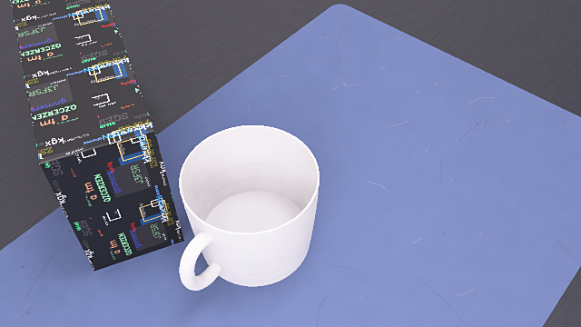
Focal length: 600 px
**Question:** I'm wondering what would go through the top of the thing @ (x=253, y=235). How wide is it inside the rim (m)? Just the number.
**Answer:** 0.095

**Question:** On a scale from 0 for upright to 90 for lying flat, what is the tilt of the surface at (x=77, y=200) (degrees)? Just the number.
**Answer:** 0

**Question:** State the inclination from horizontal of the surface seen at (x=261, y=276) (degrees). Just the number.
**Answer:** 84

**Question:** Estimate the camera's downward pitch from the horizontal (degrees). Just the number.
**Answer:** 50

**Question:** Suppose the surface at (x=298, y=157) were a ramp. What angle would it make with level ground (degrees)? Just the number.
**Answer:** 87

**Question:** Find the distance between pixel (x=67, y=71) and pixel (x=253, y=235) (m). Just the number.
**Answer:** 0.174

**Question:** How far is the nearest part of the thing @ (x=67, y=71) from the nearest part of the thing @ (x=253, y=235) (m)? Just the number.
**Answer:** 0.008

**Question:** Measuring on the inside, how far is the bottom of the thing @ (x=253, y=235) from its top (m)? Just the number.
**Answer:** 0.073

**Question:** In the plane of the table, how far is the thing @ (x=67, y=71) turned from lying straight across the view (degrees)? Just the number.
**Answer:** 68

